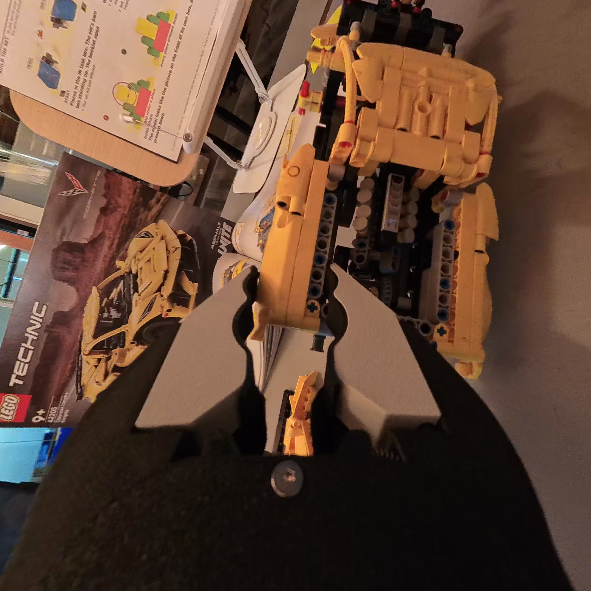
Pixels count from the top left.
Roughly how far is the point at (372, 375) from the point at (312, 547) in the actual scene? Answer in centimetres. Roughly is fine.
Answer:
4 centimetres
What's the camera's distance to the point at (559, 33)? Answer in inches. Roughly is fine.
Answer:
6 inches
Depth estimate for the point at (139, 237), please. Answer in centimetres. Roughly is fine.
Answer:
41 centimetres
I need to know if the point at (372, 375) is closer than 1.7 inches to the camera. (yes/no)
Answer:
no
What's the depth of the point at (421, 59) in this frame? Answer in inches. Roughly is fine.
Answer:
5 inches
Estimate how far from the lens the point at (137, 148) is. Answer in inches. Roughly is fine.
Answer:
15 inches
